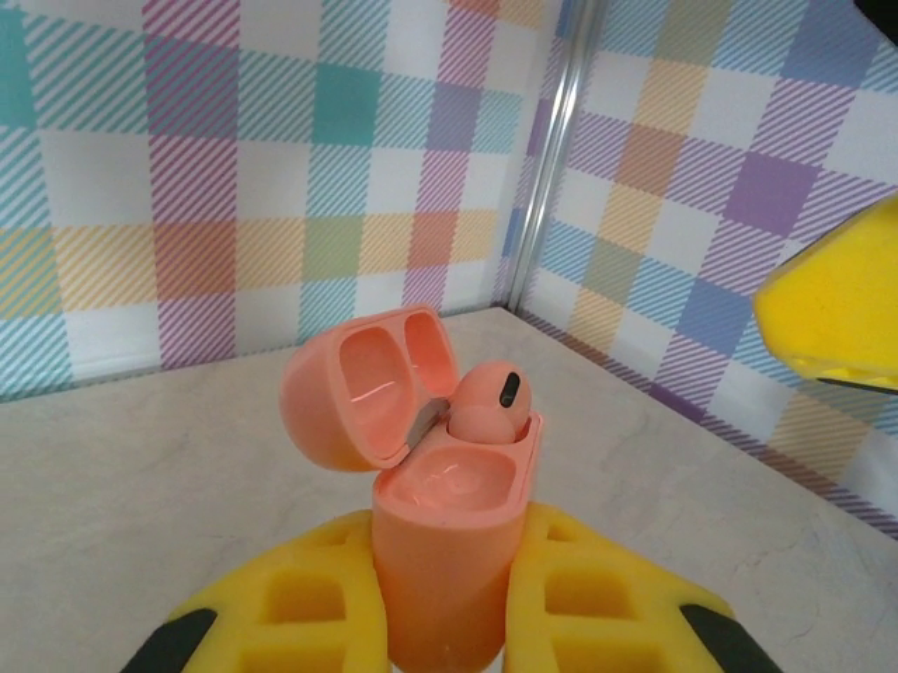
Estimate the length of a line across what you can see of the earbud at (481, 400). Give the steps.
Actual size ≈ 1.5 cm
Edges: (452, 396), (529, 407)
Size in pixels = sqrt((529 - 452)^2 + (407 - 396)^2) = 78 px
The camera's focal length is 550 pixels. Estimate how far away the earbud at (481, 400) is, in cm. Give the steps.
Depth = focal length * actual size / size in pixels = 550 * 1.5 / 78 = 10.6 cm
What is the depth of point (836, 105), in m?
0.632
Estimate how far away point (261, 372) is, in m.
0.657
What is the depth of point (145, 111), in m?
0.519
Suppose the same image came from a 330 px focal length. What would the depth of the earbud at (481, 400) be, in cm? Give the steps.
Depth = focal length * actual size / size in pixels = 330 * 1.5 / 78 = 6.3 cm
